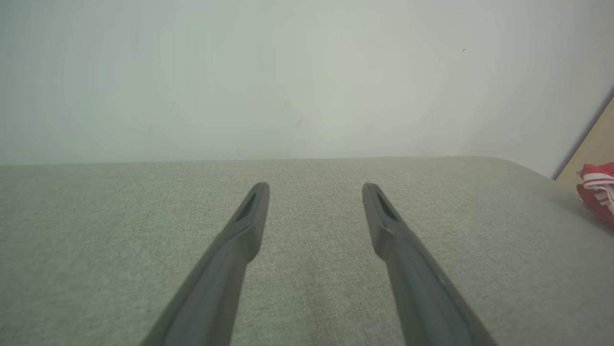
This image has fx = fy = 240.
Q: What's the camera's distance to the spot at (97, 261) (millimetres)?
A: 139
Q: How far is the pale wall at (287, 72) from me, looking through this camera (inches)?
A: 17.1
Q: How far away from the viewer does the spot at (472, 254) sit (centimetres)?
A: 19.8
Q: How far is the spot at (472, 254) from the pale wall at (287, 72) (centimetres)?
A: 40.3
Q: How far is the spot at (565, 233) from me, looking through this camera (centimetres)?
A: 25.0
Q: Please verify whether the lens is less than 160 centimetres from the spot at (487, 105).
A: yes
